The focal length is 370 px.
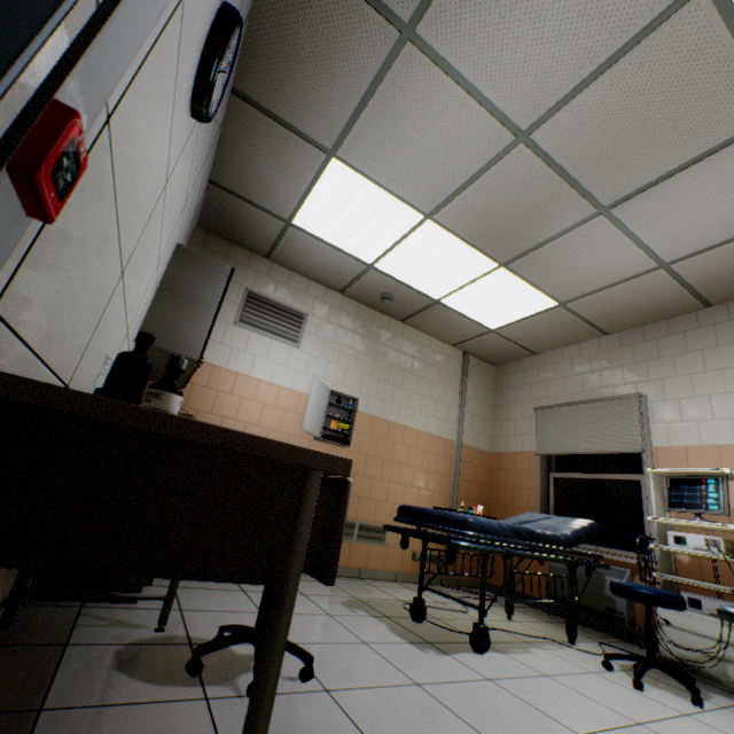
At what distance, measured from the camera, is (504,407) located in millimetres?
5719

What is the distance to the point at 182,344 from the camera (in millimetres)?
2566

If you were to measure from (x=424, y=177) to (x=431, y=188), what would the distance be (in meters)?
0.13

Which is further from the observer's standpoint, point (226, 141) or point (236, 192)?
point (236, 192)

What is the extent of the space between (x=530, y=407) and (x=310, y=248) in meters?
3.76

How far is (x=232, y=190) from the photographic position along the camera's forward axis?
11.5ft

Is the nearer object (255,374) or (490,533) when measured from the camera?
(490,533)

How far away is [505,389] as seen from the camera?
5820 millimetres

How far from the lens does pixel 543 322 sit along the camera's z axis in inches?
183

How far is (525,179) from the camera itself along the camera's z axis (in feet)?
9.29

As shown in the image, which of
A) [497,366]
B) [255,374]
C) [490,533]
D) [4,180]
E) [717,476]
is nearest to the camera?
[4,180]

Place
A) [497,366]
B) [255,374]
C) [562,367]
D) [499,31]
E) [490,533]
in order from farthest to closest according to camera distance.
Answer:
[497,366] → [562,367] → [255,374] → [490,533] → [499,31]

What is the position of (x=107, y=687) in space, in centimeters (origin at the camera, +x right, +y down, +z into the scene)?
(-93, 115, 131)

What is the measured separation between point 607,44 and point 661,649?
13.4 ft

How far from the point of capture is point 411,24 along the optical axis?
2.07m

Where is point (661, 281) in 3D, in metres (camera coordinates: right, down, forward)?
(2.89, -0.84, 3.61)

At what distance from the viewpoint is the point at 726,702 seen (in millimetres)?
2346

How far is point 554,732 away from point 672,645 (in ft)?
6.37

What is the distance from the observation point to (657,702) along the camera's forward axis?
2.13 meters

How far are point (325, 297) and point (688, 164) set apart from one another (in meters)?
3.56

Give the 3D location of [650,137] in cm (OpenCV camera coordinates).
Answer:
(185, -150, 239)

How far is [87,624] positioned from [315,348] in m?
3.18

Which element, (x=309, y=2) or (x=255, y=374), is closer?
(x=309, y=2)
